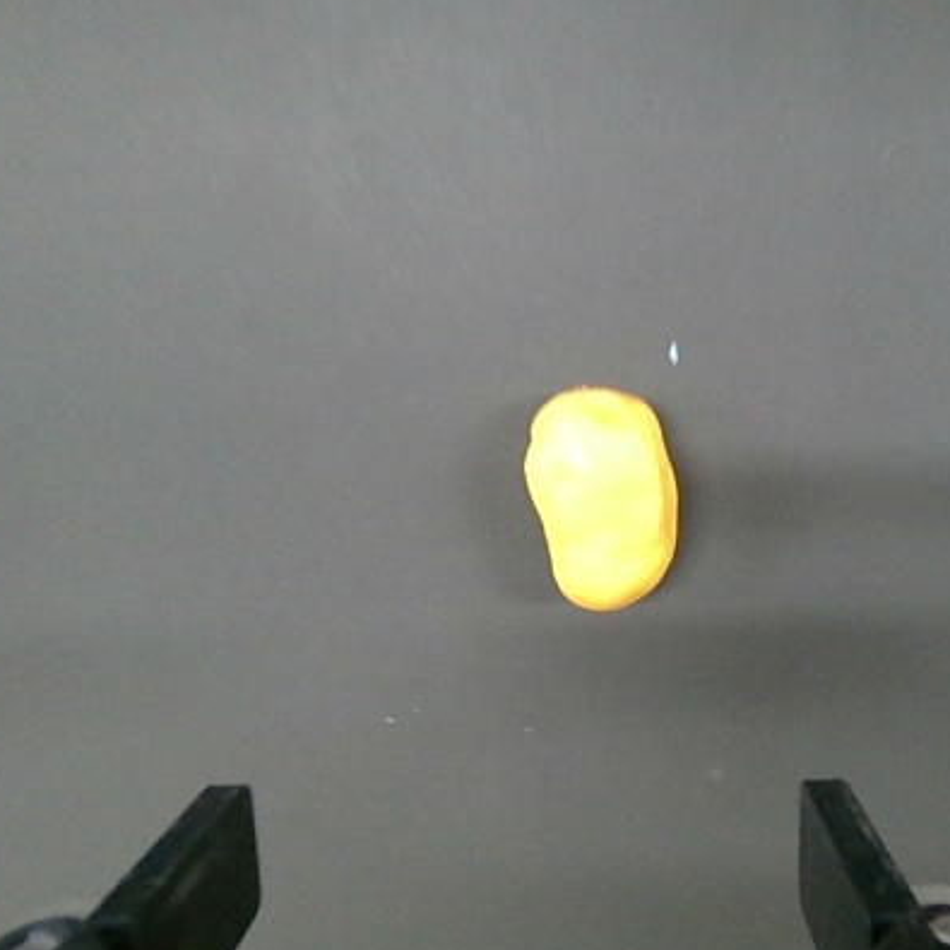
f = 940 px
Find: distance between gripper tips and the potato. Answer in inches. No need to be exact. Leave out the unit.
9
